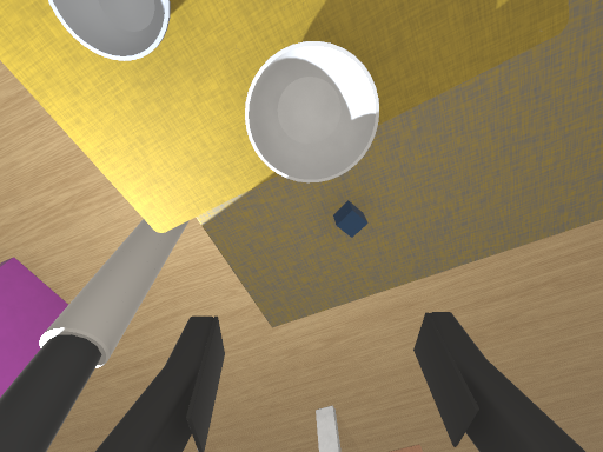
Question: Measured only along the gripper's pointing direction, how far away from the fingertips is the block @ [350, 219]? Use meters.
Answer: The block @ [350, 219] is 0.211 meters ahead.

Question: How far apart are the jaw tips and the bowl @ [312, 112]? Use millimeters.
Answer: My estimate: 235 millimeters.

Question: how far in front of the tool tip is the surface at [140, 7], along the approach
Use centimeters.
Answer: Looks like 23.2 centimeters.

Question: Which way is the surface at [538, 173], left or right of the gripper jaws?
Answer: Right, no doubt.

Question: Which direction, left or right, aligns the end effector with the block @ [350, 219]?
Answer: For the block @ [350, 219], it's right.

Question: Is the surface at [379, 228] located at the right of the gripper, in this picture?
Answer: Yes

